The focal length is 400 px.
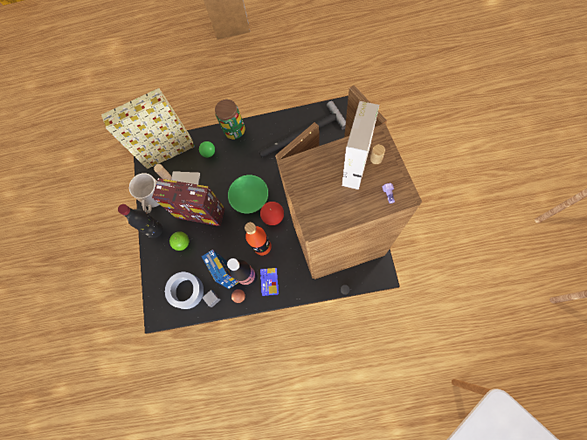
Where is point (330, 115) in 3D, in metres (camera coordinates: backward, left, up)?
(-1.420, -0.132, 0.370)

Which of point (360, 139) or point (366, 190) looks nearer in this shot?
point (360, 139)

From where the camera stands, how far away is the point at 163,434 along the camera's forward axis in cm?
182.3

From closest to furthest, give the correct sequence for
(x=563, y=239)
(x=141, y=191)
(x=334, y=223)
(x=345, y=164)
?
(x=345, y=164) → (x=334, y=223) → (x=141, y=191) → (x=563, y=239)

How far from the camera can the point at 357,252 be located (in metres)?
1.089

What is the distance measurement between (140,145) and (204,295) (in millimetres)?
540

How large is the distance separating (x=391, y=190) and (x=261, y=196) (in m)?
0.636

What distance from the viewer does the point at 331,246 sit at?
0.912 metres

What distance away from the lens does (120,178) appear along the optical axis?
7.308 feet

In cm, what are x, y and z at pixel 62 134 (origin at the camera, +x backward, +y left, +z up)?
(-234.3, 139.0, 51.3)

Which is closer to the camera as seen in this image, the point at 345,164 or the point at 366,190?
the point at 345,164

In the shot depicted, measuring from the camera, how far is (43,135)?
2.352 m

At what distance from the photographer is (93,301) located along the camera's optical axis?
6.661 ft

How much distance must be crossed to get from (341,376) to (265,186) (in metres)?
1.018

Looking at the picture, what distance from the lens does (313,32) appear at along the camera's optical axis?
2414 mm

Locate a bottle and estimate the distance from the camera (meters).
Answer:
(242,271), 1.132 meters

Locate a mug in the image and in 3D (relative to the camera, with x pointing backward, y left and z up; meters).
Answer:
[142, 189], at (-1.412, 0.541, 0.108)

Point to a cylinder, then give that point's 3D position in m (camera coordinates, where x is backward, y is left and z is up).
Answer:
[377, 154], at (-0.807, -0.169, 0.132)

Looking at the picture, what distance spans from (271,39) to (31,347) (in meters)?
2.170

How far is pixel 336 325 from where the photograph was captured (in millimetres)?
1910
